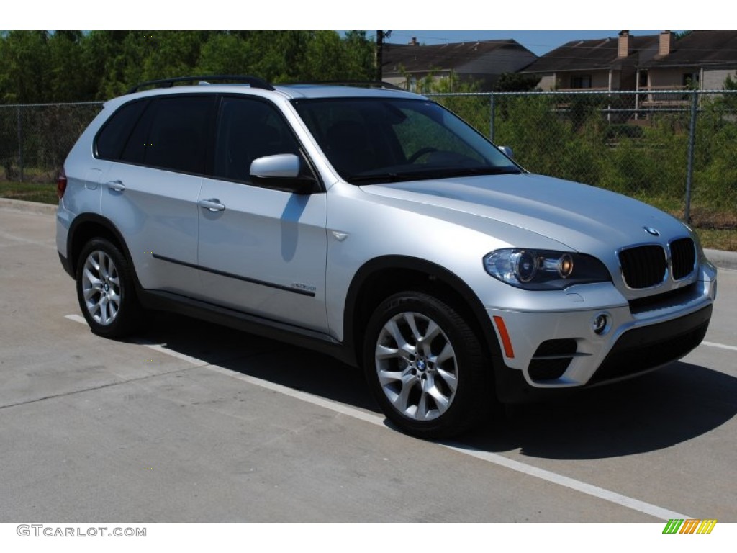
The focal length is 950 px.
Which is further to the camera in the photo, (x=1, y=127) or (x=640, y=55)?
(x=640, y=55)

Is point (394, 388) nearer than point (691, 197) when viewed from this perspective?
Yes

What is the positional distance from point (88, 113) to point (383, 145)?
15.3 meters

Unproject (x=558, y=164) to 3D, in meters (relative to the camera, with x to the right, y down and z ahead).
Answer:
(2.76, -1.63, 13.88)

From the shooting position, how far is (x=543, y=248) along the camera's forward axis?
459 centimetres

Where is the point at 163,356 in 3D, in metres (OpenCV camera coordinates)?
(-1.45, 0.56, 6.74)

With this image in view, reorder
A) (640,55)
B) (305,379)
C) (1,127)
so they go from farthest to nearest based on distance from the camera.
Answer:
(640,55) > (1,127) > (305,379)

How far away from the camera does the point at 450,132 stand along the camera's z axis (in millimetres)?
6367

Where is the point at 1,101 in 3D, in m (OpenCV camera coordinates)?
(-11.59, -5.54, 30.09)

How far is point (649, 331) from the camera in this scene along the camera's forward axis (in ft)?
15.5

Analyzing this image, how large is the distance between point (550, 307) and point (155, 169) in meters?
3.25

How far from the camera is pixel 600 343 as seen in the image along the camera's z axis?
14.9 ft

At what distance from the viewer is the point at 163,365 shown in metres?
6.50

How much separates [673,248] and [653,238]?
0.19 metres

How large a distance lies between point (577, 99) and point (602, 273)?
9.40 metres

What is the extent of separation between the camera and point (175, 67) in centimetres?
2791

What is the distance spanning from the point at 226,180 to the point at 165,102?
1.09 m

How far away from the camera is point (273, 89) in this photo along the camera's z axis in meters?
5.97

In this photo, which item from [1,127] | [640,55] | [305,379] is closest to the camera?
[305,379]

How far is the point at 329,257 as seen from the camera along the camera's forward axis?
5273 millimetres

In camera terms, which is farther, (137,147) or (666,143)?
(666,143)

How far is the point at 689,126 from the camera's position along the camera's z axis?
471 inches

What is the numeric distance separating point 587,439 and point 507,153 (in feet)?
7.82
